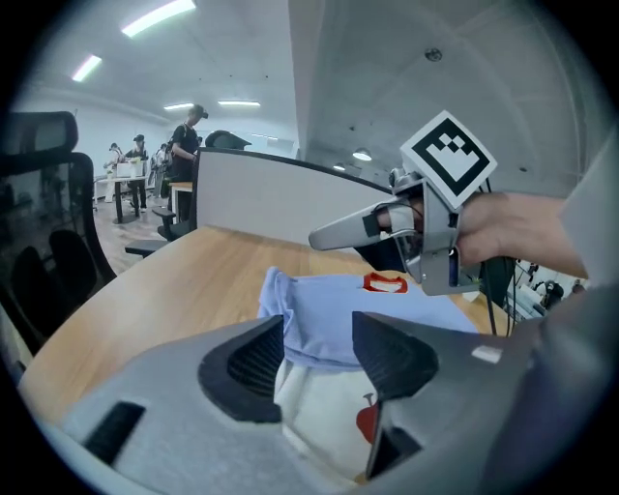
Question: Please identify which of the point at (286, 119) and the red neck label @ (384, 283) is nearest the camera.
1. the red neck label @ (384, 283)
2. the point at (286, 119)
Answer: 1.

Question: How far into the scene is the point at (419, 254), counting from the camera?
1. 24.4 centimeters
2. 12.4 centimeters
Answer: 2.

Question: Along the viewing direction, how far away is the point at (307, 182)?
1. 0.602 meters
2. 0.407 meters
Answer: 2.

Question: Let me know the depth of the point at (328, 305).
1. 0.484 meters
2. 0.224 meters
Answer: 2.

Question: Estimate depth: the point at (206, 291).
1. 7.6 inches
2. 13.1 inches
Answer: 1.

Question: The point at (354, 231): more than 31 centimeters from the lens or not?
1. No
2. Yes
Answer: 1.

